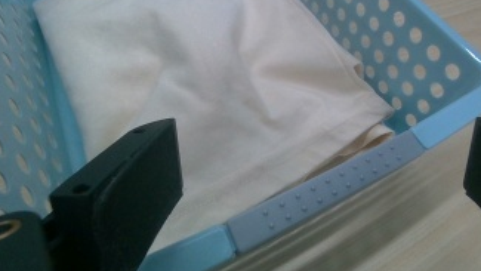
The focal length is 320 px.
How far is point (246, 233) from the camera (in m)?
0.098
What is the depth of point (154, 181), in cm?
8.0
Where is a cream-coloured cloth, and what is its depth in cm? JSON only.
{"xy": [187, 40], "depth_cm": 18.7}
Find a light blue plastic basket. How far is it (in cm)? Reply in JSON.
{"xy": [428, 73], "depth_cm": 18.6}
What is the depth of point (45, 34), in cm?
21.3
